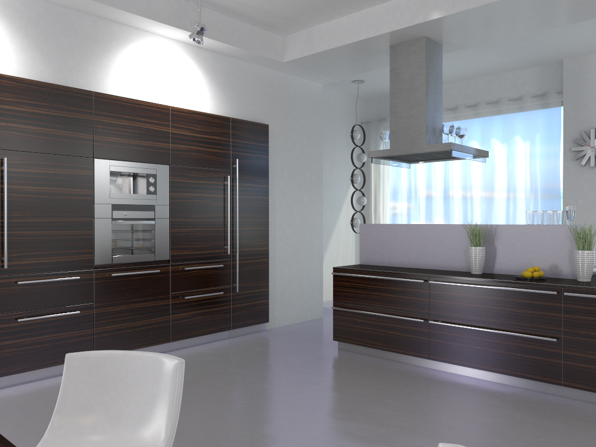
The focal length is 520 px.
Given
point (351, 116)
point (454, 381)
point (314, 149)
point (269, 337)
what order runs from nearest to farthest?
1. point (454, 381)
2. point (269, 337)
3. point (314, 149)
4. point (351, 116)

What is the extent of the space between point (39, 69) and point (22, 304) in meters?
1.96

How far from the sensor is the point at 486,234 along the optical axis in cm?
474

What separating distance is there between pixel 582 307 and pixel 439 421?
4.55ft

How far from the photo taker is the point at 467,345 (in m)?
4.38

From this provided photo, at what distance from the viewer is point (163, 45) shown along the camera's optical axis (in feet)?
17.1

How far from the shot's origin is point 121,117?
4830mm

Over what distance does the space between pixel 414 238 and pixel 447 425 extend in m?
2.22

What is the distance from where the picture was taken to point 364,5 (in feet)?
17.0

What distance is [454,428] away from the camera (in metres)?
3.32

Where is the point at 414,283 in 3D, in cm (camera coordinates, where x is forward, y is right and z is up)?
(471, 106, -55)

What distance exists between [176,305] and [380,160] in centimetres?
273

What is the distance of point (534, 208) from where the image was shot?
286 inches

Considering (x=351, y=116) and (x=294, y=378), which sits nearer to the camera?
(x=294, y=378)

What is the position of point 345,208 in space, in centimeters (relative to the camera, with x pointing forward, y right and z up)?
(891, 82, 26)

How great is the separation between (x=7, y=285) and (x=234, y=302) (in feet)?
7.86

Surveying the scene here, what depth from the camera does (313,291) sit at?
6967 millimetres

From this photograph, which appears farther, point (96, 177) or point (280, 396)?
point (96, 177)

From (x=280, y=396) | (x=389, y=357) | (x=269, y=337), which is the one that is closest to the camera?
(x=280, y=396)

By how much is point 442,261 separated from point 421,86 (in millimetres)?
1783

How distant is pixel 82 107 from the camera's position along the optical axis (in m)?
4.56

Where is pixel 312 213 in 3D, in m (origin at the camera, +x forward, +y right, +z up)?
(6.95, 0.20, 0.13)

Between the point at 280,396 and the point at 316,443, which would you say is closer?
the point at 316,443
